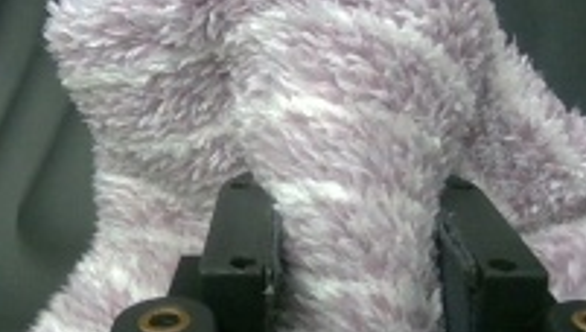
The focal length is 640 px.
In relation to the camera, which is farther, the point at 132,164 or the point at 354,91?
the point at 132,164

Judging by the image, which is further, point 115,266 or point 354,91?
point 115,266

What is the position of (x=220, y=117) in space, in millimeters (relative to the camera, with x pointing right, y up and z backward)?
(-12, 8, -106)

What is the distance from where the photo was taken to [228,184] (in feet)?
0.326

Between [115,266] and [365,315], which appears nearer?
[365,315]

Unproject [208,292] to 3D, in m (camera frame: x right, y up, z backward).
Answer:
(-0.010, -0.015, -0.074)

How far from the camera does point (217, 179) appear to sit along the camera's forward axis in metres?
0.111

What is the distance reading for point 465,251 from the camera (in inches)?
3.16

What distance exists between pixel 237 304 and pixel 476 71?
5.4 cm

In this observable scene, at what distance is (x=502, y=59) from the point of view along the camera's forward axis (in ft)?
0.376

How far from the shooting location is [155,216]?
0.118 metres

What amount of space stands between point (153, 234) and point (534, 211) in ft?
0.229

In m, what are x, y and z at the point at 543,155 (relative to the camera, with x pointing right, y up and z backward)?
(0.044, 0.002, -0.113)

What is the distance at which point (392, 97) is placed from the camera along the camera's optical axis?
0.092 meters

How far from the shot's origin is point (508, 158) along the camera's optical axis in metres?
0.114

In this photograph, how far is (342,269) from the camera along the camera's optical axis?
0.084 m

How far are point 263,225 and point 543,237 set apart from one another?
55 millimetres

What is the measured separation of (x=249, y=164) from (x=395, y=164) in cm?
2.3

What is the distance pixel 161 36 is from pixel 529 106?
6.5 centimetres

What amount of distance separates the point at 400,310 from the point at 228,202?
29 millimetres

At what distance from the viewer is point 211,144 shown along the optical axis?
10.7 cm
